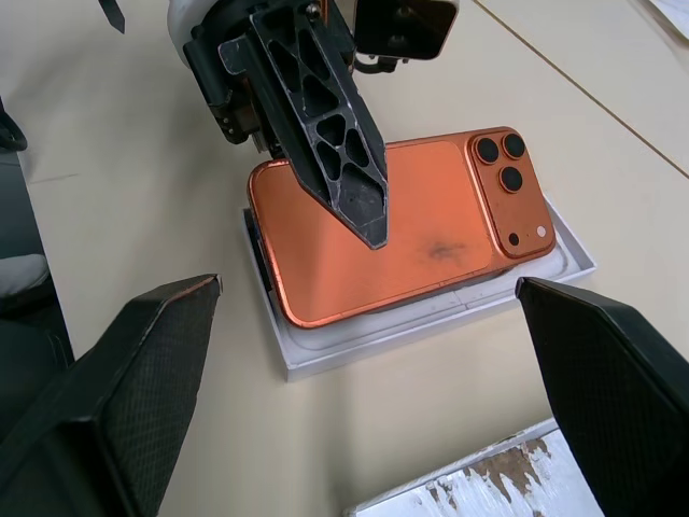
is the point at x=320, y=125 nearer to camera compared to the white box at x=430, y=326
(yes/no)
yes
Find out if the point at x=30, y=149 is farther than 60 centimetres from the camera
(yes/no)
no
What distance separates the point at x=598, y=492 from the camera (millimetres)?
~71 millimetres
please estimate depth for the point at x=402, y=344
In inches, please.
~8.9 inches
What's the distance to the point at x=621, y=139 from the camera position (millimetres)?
~337 millimetres
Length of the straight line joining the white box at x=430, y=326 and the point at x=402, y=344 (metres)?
~0.018 metres
